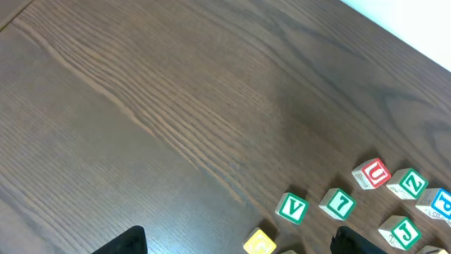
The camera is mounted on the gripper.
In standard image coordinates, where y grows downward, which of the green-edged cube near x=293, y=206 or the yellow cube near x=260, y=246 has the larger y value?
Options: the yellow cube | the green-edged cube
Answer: the yellow cube
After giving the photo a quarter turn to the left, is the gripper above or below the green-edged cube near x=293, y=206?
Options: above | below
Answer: below
